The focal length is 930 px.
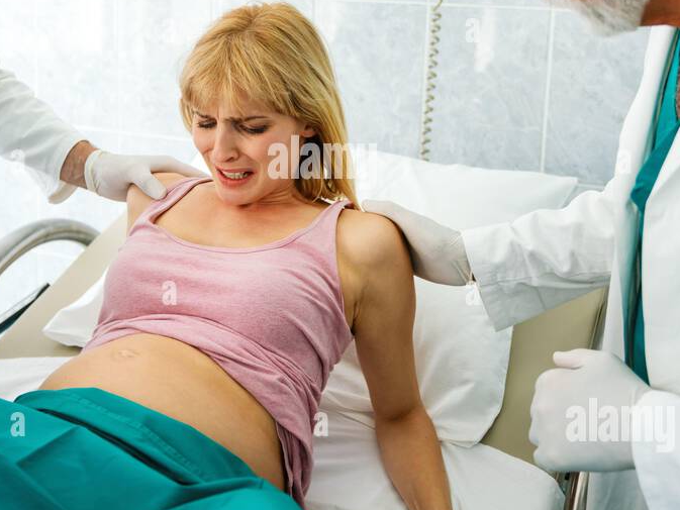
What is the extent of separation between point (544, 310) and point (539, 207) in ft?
1.61

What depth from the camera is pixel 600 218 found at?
60.2 inches

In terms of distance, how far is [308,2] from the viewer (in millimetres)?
2417

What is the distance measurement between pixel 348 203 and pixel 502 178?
1.64ft

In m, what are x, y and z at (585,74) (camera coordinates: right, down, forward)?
(0.57, -0.42, 2.17)

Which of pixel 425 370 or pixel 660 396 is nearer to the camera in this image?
pixel 660 396

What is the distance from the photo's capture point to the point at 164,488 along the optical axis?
1189mm

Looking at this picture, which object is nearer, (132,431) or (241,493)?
(241,493)

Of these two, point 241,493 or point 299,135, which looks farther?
point 299,135

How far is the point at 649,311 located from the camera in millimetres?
1179

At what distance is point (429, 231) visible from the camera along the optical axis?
163 centimetres

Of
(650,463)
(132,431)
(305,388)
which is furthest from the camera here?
(305,388)

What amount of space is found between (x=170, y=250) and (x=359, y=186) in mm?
625

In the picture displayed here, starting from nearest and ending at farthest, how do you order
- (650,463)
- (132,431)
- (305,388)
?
1. (650,463)
2. (132,431)
3. (305,388)

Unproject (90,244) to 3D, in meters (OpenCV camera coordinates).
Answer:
(-0.62, -0.03, 2.29)

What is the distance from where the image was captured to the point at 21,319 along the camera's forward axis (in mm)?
2078

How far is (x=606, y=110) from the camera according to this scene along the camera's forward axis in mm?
2168

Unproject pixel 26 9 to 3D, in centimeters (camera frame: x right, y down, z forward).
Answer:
(-97, -76, 282)

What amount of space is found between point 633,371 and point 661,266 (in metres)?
0.22

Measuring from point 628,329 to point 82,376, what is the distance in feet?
2.78

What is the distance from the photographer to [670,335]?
1162 millimetres

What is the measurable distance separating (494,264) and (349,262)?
26 cm

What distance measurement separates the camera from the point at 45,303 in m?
2.11
